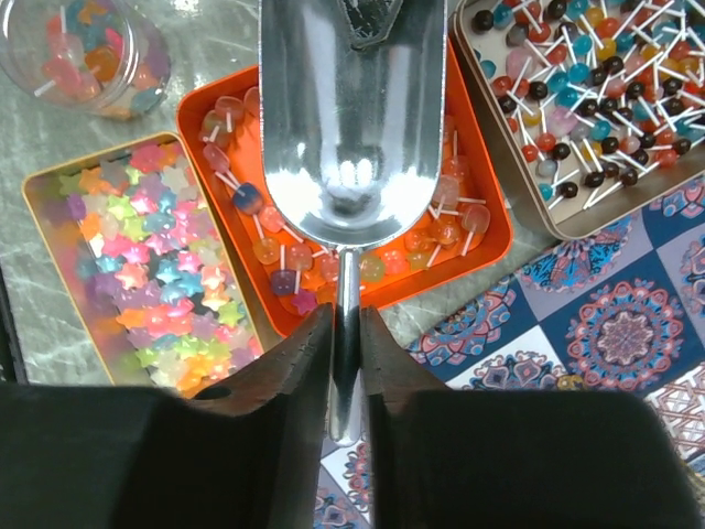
### How far away does the silver metal scoop near (350, 109) sit from the point where this was shot in cm? Number only.
15.0

### How far away does the spot at (240, 96) sit from the point where this was shot in cm? Number only.
32.4

### How far away does the spot at (155, 206) sit from the point where this was shot in cm? Number only.
33.3

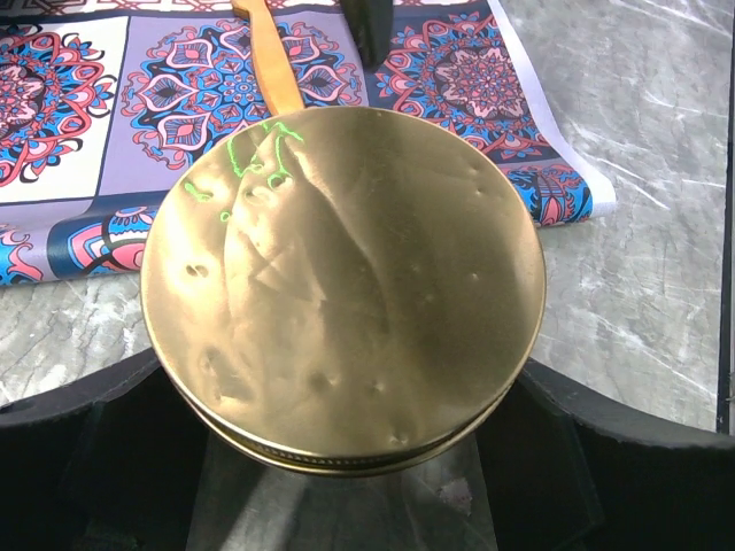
### How far away does the round gold lid near (345, 287) sit from the point where this was shot in cm? Number only.
8.4

### How far away does the spot at (342, 454) sit from the point where this was shot in cm? Number only.
7.1

### How far away does the spot at (706, 153) sit from the point where this was shot in cm? Number only.
20.3

